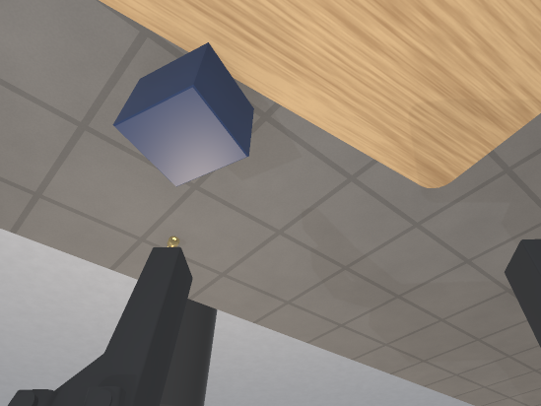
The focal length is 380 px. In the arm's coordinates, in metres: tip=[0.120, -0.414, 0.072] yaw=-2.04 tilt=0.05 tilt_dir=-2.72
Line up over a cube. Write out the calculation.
Cube: pixel (188, 117)
Spot straight below the gripper: (326, 119)
Gap right in the image ~ -0.048 m
Gap up in the image ~ 0.025 m
Image right, in the arm's axes = (cos(yaw), sin(yaw)) = (cos(-2.04), sin(-2.04)) = (-0.452, -0.892)
Image up, in the arm's axes = (-sin(yaw), cos(yaw)) = (0.892, -0.452)
Move = gap right * image right + gap up * image up = -0.048 * (-0.452, -0.892) + 0.025 * (0.892, -0.452) = (0.044, 0.032) m
Goal = tip + move = (0.120, -0.414) + (0.044, 0.032) = (0.164, -0.382) m
Distance to move = sqrt(0.044**2 + 0.032**2) = 0.054 m
Lined up before the move (within 0.02 m)? 0.054 >= 0.02, so no
